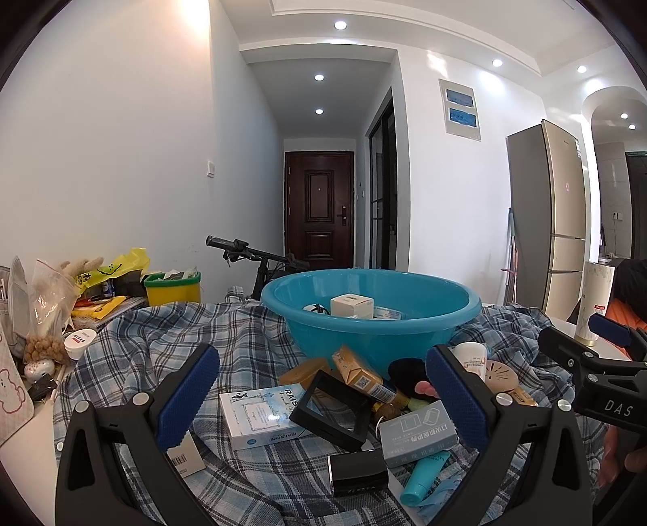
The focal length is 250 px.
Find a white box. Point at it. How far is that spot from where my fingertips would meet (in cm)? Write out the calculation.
Where the fingertips would meet: pixel (322, 338), depth ≈ 13.1 cm
White box: pixel (349, 306), depth ≈ 43.0 cm
Forward = object depth − fingertip depth = 43.0 − 13.1 = 29.9 cm
Right of the fingertips ≈ 4.6 cm
Down from the fingertips ≈ 2.2 cm
Straight-line distance = √(forward² + right² + down²) = √(29.9² + 4.6² + 2.2²) = 30.3 cm
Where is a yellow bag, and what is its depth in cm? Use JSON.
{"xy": [136, 260], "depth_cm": 49.6}
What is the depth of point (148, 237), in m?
0.765
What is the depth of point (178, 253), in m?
0.999
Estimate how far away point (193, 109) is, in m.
0.936
